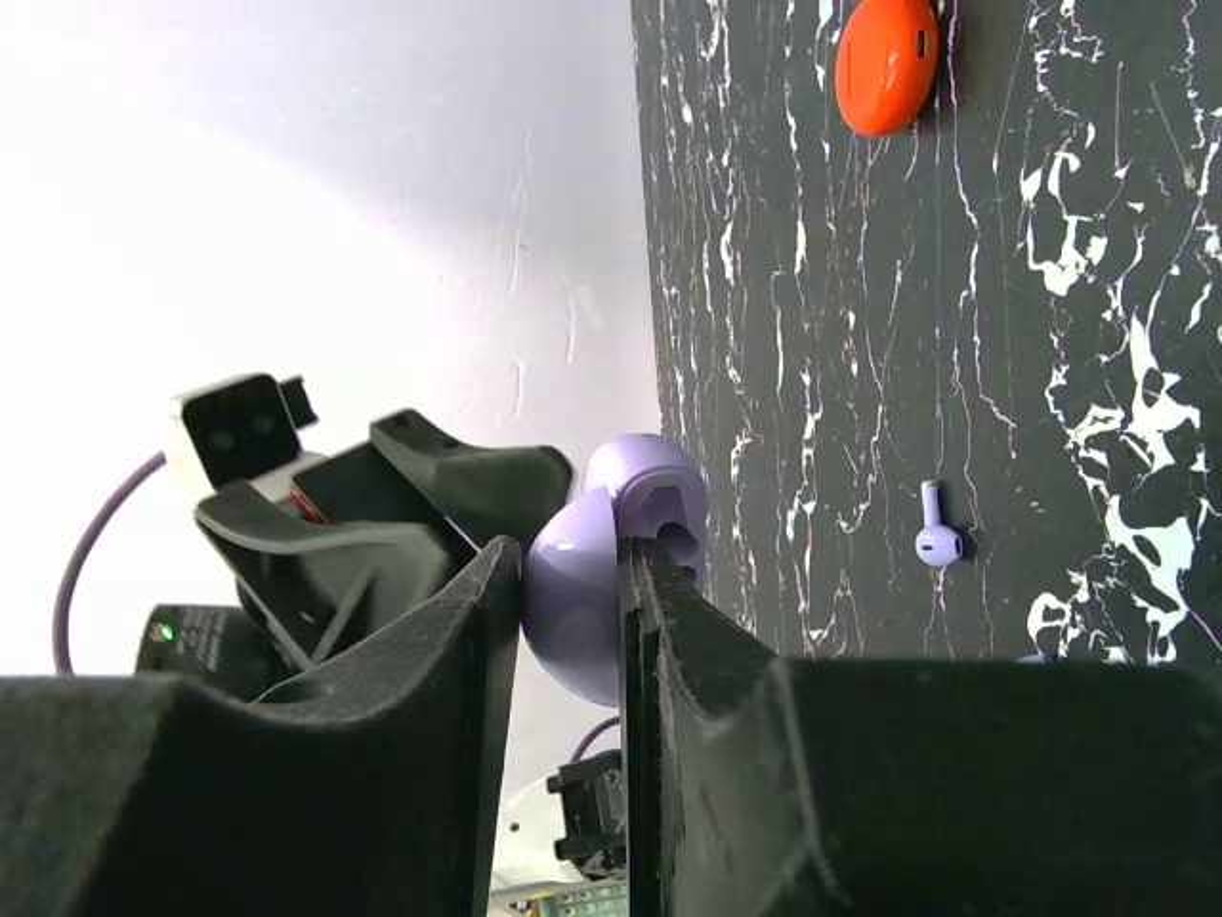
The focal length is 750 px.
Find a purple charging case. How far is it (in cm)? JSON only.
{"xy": [642, 488], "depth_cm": 14.6}
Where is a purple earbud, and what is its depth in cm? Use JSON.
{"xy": [940, 545], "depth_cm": 27.8}
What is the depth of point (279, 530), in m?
0.253
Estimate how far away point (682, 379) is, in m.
0.679
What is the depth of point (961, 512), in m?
0.278
